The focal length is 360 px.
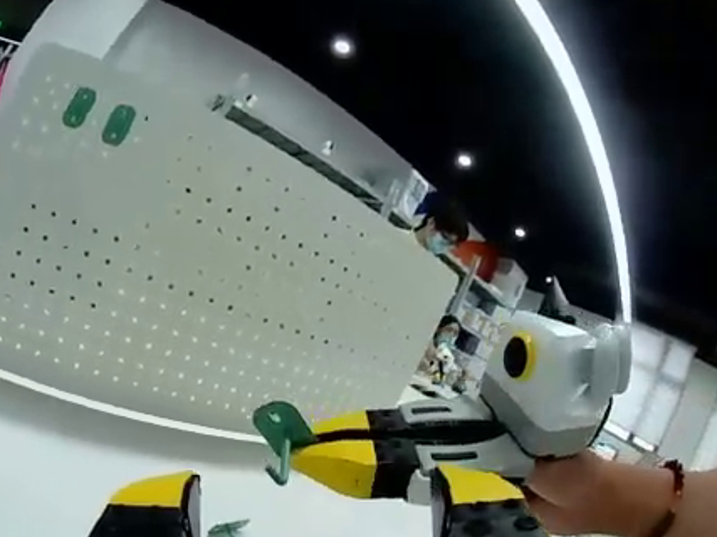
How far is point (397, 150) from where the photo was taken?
3.701 m

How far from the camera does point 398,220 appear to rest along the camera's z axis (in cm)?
319.4

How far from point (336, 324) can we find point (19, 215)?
428 millimetres

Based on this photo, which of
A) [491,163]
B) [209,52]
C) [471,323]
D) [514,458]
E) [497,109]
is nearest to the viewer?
[514,458]

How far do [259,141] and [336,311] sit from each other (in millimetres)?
248

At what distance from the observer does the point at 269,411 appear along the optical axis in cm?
16.6

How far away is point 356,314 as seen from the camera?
51.3 cm

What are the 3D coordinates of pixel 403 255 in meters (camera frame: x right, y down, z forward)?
(0.070, -0.020, 0.542)

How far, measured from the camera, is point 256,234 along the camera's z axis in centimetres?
39.8

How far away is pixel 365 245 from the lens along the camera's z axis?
494 millimetres

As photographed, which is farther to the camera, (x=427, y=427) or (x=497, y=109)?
(x=497, y=109)

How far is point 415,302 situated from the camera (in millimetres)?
583

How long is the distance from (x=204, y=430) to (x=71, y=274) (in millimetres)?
270

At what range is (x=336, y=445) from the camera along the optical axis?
0.165 metres

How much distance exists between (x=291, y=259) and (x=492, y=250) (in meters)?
5.053

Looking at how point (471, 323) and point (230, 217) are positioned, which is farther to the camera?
point (471, 323)

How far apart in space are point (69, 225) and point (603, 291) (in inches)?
239.70

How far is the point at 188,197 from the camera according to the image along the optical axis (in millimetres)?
343

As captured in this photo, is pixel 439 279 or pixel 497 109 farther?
pixel 497 109

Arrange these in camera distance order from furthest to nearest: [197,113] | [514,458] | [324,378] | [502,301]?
[502,301] > [324,378] > [197,113] > [514,458]

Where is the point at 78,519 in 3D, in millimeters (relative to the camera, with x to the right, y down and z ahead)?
(-215, 194, 158)

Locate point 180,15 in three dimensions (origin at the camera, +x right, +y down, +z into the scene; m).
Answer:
(-1.321, -2.130, 2.079)

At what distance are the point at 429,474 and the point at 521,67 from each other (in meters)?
2.817
